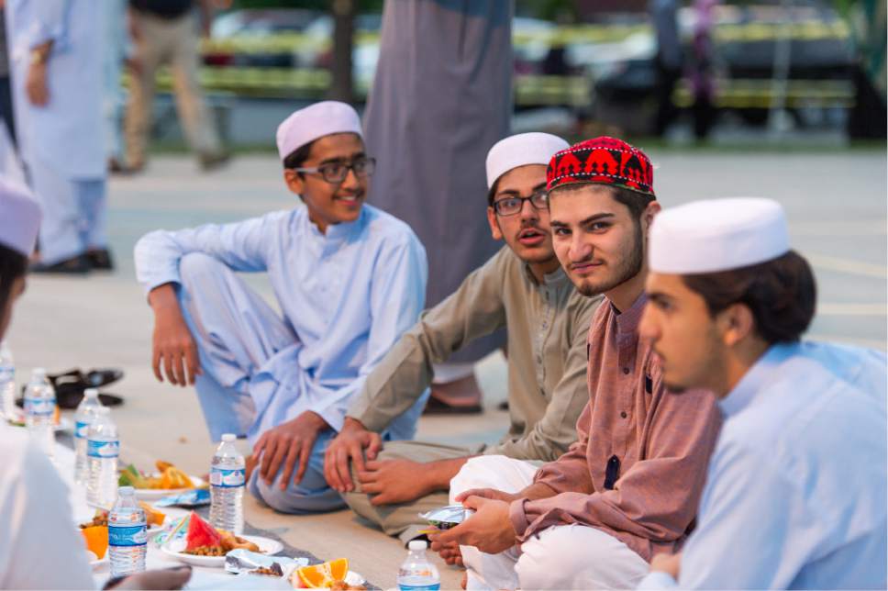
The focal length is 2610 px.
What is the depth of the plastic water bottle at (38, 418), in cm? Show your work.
Edges: (43, 369), (43, 449)
Real span ≈ 28.8 cm
Span in the image = 449 - 369 = 80 px
Distance from the camera = focal length × real span / span in the image = 2610 × 28.8 / 80 = 939.6 cm
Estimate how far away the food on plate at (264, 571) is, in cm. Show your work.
Edges: (249, 571), (283, 571)
Real span ≈ 9.1 cm
Span in the image = 283 - 249 = 34 px
Distance from the camera = focal length × real span / span in the image = 2610 × 9.1 / 34 = 698.6 cm
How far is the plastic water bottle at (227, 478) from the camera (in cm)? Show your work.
Edges: (227, 433), (226, 531)
Real span ≈ 29.3 cm
Span in the image = √((227 - 226)² + (531 - 433)²) = 98 px
Distance from the camera = focal length × real span / span in the image = 2610 × 29.3 / 98 = 780.3 cm
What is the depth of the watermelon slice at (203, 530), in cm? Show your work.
Edges: (194, 512), (194, 552)
Real span ≈ 11.3 cm
Span in the image = 552 - 512 = 40 px
Distance from the camera = focal length × real span / span in the image = 2610 × 11.3 / 40 = 737.3 cm
